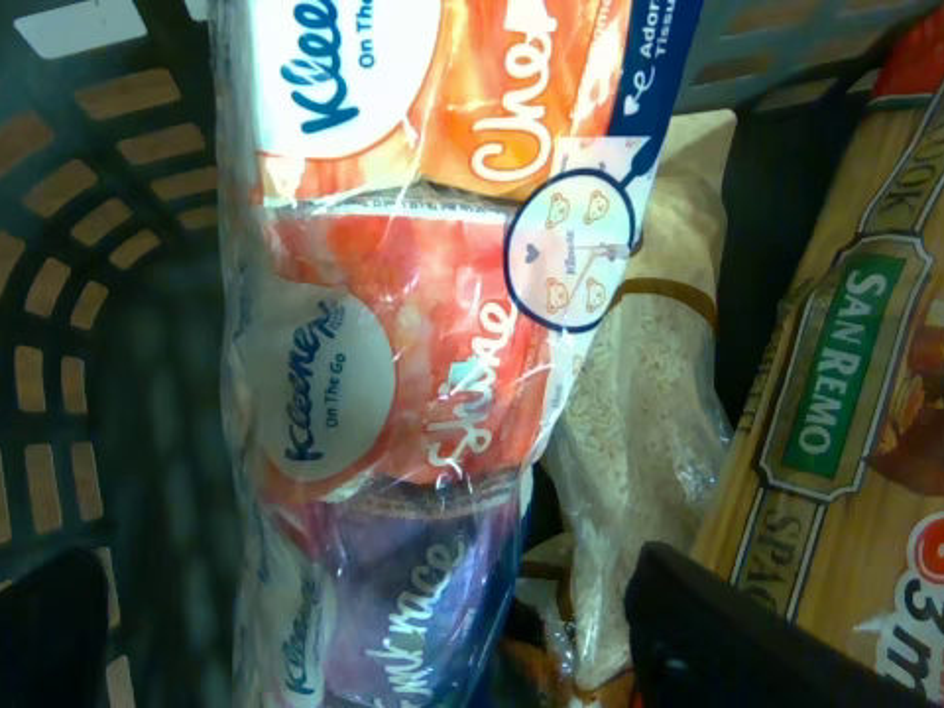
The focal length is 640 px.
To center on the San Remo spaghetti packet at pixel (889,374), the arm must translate right.
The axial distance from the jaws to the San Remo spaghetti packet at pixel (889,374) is 8.2 cm.
